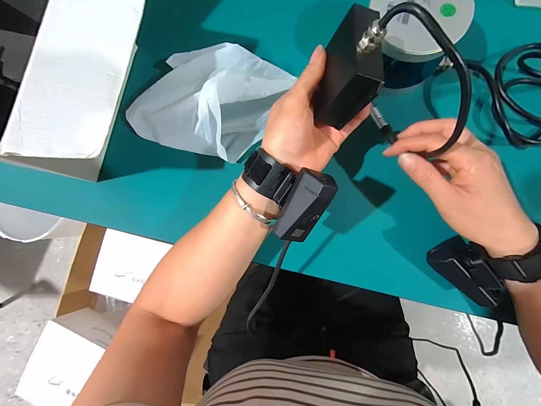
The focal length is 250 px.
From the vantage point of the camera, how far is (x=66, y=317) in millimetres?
745

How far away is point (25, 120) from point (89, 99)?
5.7cm

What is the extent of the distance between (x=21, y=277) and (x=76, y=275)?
1.635 feet

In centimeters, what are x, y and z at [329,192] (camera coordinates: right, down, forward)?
(4.9, -0.9, 21.2)

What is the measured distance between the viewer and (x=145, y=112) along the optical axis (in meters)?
0.307

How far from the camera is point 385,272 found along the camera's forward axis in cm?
30.7

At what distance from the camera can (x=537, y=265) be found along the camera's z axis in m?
0.216

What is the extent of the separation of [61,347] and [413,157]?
102.8 cm

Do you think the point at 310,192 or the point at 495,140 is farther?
the point at 495,140

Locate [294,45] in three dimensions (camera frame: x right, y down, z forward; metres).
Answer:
(0.032, -0.212, 0.342)

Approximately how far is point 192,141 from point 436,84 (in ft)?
1.029

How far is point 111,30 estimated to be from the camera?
0.236 metres

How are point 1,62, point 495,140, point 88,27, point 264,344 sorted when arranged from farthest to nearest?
point 264,344 > point 495,140 > point 1,62 > point 88,27

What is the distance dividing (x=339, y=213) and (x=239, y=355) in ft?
0.940

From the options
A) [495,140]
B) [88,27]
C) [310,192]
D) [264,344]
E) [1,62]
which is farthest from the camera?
[264,344]

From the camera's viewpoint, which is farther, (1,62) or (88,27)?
(1,62)

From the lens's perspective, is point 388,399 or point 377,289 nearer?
point 388,399

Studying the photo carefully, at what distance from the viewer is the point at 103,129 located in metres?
0.231

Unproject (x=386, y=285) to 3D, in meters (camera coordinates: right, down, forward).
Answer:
(0.140, 0.100, 0.308)

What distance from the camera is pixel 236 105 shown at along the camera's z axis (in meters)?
0.320

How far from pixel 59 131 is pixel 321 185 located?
0.236 m

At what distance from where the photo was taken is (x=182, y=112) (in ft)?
0.982

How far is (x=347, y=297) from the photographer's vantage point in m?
0.428
